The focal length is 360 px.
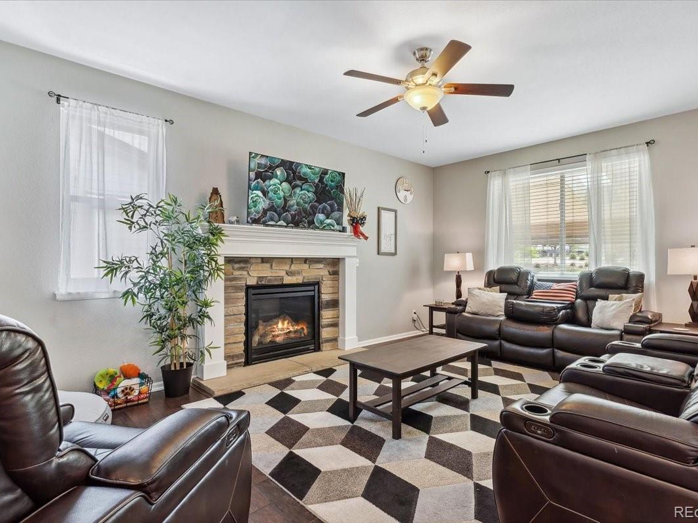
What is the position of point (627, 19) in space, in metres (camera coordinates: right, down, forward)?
(1.77, -1.54, 2.23)

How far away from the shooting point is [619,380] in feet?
5.98

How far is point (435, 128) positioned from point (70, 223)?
11.9ft

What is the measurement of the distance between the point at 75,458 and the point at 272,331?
10.7ft

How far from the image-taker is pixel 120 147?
3.04 metres

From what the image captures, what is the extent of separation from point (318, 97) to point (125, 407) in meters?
3.09

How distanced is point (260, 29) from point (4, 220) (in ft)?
7.31

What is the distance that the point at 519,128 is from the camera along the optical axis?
411 cm

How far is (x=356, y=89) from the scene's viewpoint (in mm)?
3225

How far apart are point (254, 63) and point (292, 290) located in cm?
231

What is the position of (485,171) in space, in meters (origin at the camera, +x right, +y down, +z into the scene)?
(2.02, -1.32, 5.24)

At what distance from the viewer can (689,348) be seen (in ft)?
6.76

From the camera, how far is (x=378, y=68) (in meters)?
2.88

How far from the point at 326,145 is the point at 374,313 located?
2.34 m

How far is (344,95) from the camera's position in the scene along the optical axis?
10.9 feet

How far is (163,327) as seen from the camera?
305 centimetres

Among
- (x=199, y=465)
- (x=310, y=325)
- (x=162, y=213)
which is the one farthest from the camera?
(x=310, y=325)

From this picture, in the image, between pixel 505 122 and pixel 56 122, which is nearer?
pixel 56 122

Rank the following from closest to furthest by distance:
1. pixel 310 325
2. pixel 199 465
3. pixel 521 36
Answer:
1. pixel 199 465
2. pixel 521 36
3. pixel 310 325

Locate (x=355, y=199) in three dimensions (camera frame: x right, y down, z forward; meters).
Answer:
(0.09, -0.82, 4.81)

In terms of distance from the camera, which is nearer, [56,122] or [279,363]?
[56,122]

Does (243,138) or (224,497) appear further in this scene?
(243,138)

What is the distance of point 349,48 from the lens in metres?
2.60
